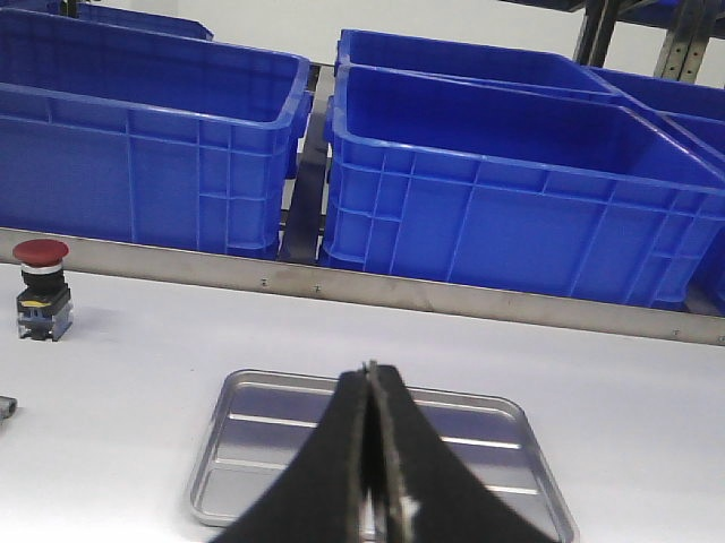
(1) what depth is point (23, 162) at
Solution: 537 millimeters
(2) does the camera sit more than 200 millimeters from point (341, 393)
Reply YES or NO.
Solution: NO
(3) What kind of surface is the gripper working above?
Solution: A plain white tabletop
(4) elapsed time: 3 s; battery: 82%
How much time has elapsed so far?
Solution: The elapsed time is 3 s.
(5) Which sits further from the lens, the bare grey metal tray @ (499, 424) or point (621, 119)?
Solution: Point (621, 119)
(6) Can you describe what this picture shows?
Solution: A dark pointed gripper reaches over an empty grey tray on a white surface, with a red-topped dark device to the left and large blue bins behind.
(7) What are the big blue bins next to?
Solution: The blue bins stand side by side next to each other, behind the white work surface.
